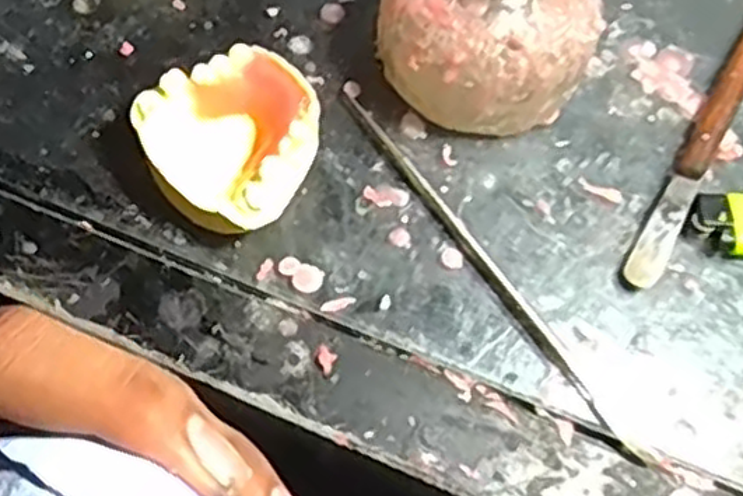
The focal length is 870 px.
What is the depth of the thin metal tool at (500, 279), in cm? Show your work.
Opposite edges: (343, 99), (649, 466)
Real size across the view ≈ 16.3 cm
Apparent size = √((649 - 343)² + (466 - 99)²) = 478 px
Depth = focal length · real size / apparent size = 870 · 16.3 / 478 = 29.7 cm
